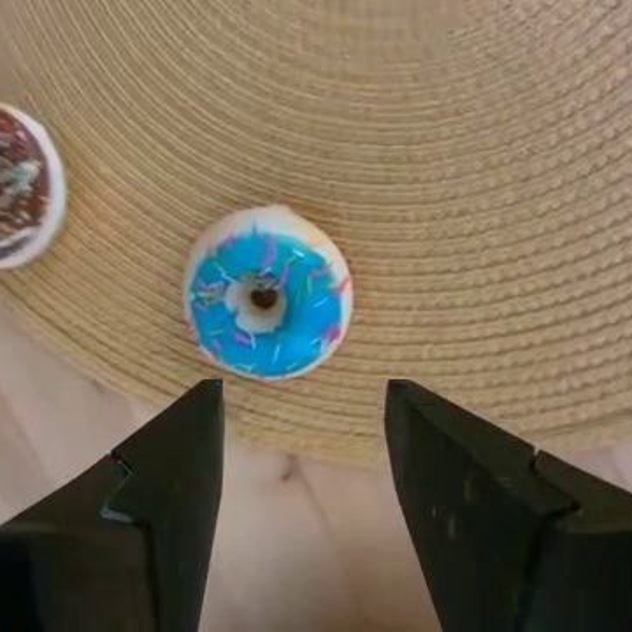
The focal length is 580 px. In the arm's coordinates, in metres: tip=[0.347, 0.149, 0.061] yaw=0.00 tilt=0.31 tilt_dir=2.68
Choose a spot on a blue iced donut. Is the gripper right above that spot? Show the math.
Blue iced donut: pixel (267, 281)
Where the gripper would land: (359, 330)
Gap right in the image: about -0.024 m
Gap up in the image: about 0.016 m
Image right, in the arm's axes = (cos(yaw), sin(yaw)) = (cos(0.00), sin(0.00)) = (1.000, 0.000)
Image up, in the arm's axes = (-sin(yaw), cos(yaw)) = (0.000, 1.000)
Move = gap right * image right + gap up * image up = -0.024 * (1.000, 0.000) + 0.016 * (0.000, 1.000) = (-0.024, 0.016) m
New position = tip + move = (0.347, 0.149) + (-0.024, 0.016) = (0.323, 0.165) m
Distance to move = sqrt((-0.024)^2 + 0.016^2) = 0.029 m
Lined up (within 0.02 m)? 0.029 >= 0.02, so no
